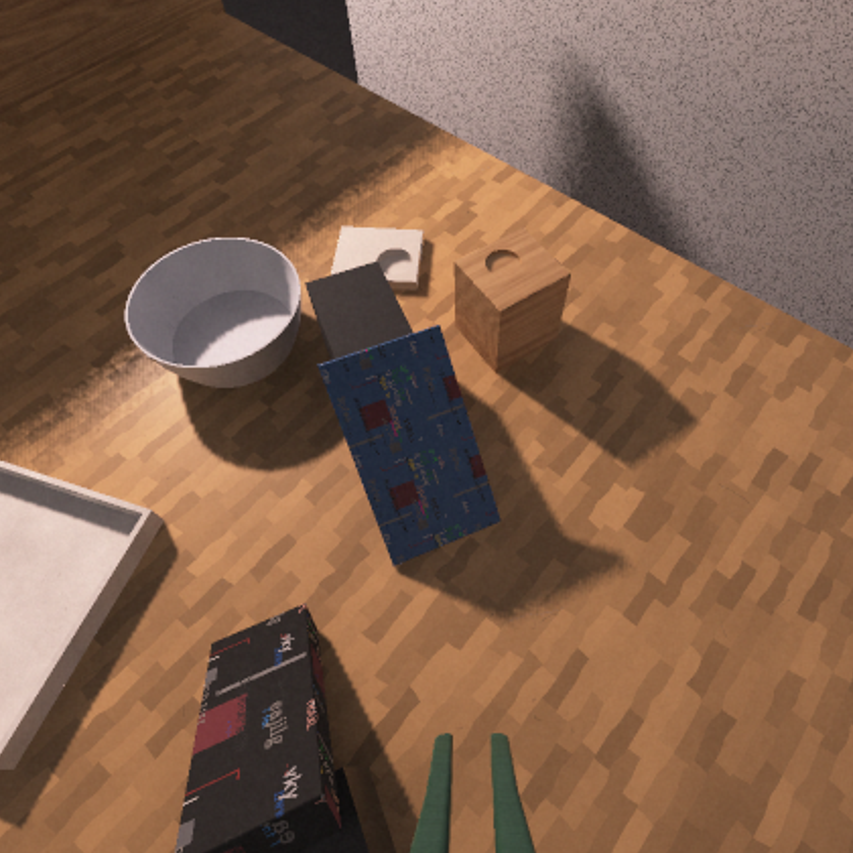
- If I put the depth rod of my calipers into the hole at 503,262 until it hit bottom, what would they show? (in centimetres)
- 0.4 cm
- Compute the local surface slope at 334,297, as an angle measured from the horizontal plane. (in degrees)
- 0 deg
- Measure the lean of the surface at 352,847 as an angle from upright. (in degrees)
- 90 deg
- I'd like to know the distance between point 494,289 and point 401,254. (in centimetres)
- 14.6 cm
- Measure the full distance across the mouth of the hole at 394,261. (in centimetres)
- 3.1 cm
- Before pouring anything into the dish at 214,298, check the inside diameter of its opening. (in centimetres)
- 12.1 cm
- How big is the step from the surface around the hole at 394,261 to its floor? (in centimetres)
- 0.8 cm
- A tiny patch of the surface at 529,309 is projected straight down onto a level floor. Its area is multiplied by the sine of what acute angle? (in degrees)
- 1 deg
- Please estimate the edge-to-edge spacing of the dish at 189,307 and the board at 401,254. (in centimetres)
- 3.6 cm
